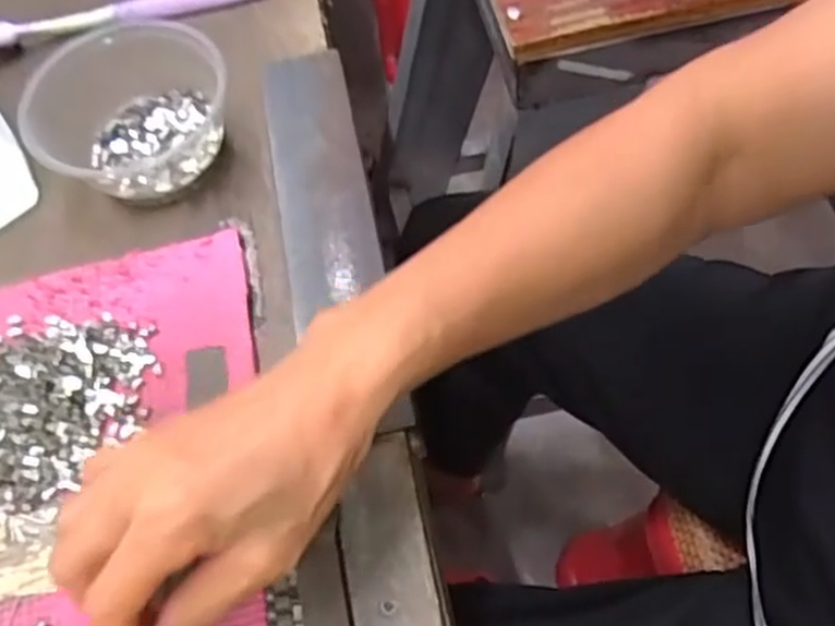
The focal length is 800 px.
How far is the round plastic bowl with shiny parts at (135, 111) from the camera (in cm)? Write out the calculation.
Edges: (17, 110), (224, 110)
Physical size ≈ 11.3 cm
Apparent size = 224 − 17 = 207 px
Depth = focal length × physical size ÷ apparent size = 800 × 11.3 ÷ 207 = 43.7 cm
